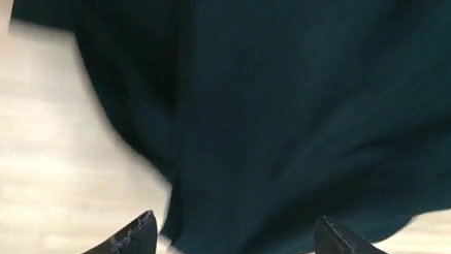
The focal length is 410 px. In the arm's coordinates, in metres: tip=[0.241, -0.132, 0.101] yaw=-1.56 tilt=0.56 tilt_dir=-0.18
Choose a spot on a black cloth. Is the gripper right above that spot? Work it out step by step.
Black cloth: pixel (300, 72)
Going straight down, the gripper lands at: (222, 163)
Offset right in the image ~ 0.044 m
Offset up in the image ~ 0.049 m
Image right, in the arm's axes = (cos(yaw), sin(yaw)) = (cos(-1.56), sin(-1.56)) = (0.011, -1.000)
Image up, in the arm's axes = (-sin(yaw), cos(yaw)) = (1.000, 0.011)
Move = offset right * image right + offset up * image up = 0.044 * (0.011, -1.000) + 0.049 * (1.000, 0.011) = (0.049, -0.043) m
New position = tip + move = (0.241, -0.132) + (0.049, -0.043) = (0.290, -0.175) m
Distance to move = sqrt(0.049**2 + (-0.043)**2) = 0.065 m
Lined up (within 0.02 m)? 0.065 >= 0.02, so no
